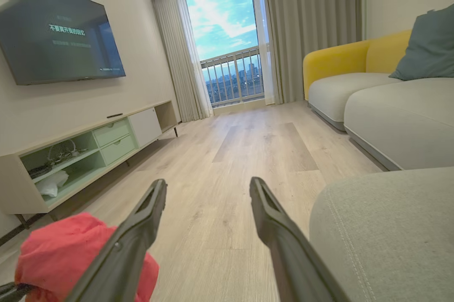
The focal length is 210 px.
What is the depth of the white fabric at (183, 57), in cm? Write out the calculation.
Actual size: about 53.6 cm
Edge pixels: (168, 61), (198, 54)
Apparent size = sqrt((198 - 168)^2 + (61 - 54)^2) = 31 px
Distance = focal length * actual size / apparent size = 210 * 53.6 / 31 = 363.1 cm
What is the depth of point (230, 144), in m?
2.022
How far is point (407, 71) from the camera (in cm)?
131.9
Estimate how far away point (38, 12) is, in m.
1.452
